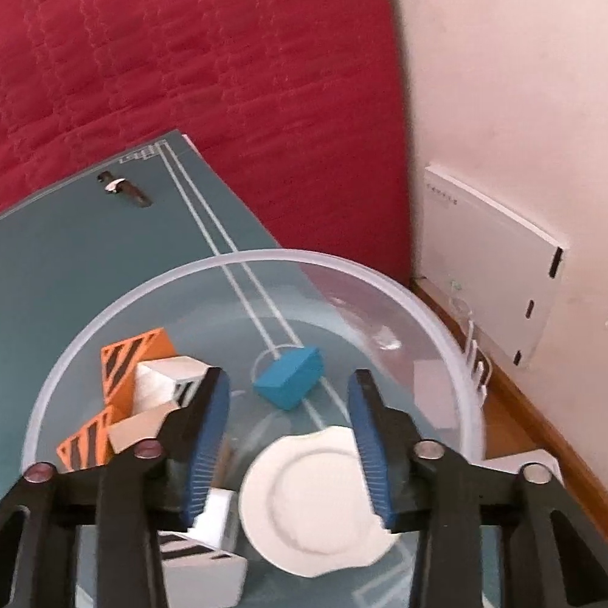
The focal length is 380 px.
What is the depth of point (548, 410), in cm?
65.9
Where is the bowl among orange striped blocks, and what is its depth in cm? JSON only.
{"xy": [310, 504], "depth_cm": 12.9}
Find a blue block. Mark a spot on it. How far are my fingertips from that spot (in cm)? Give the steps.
Where the fingertips would meet: at (287, 382), depth ≈ 12.9 cm
Blue block: at (289, 376), depth ≈ 17.3 cm
Forward = object depth - fingertip depth = 17.3 - 12.9 = 4.4 cm
Right of the fingertips ≈ 0.1 cm
Down from the fingertips ≈ 1.0 cm
Distance = √(forward² + right² + down²) = √(4.4² + 0.1² + 1.0²) = 4.5 cm
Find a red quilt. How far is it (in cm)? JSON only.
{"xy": [72, 51], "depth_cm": 46.8}
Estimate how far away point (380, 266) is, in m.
0.995
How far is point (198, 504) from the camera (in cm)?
7.1
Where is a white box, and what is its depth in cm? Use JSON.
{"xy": [492, 276], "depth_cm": 72.4}
